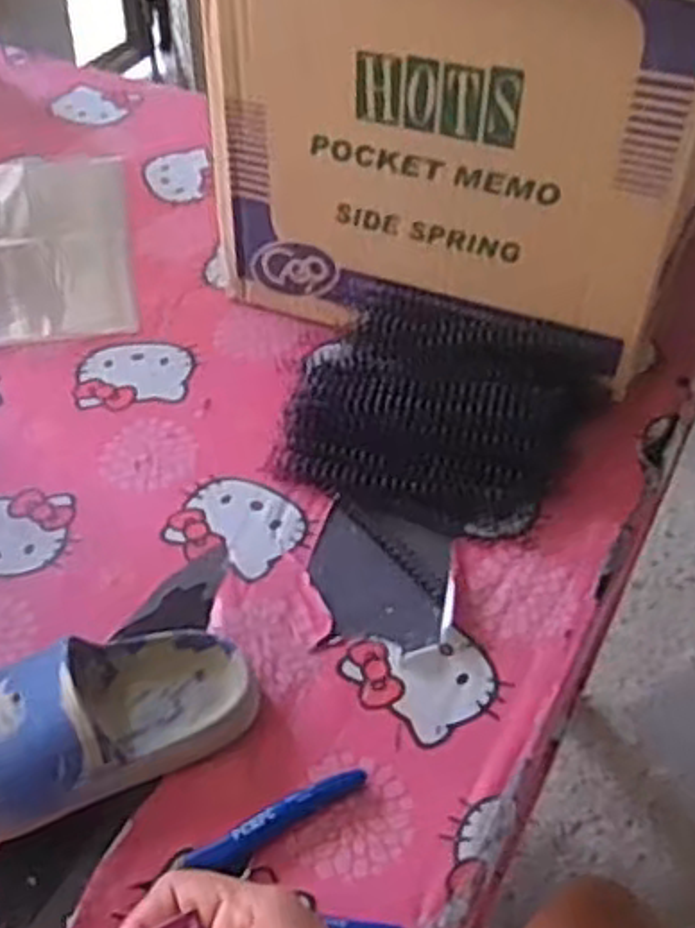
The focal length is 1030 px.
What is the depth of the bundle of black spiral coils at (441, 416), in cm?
64.9
